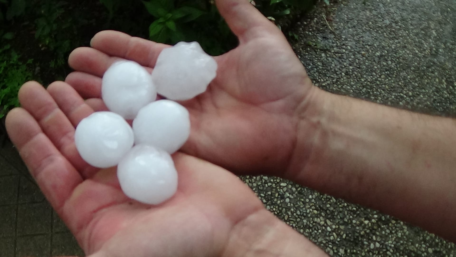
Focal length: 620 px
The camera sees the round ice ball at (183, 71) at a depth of 414 millimeters.
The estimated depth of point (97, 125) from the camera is 376 millimeters.
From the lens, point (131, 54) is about 438 millimeters away.
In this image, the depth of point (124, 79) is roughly 403 millimeters.
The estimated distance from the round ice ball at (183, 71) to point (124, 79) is 40 millimeters.
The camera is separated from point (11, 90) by 536 millimeters.
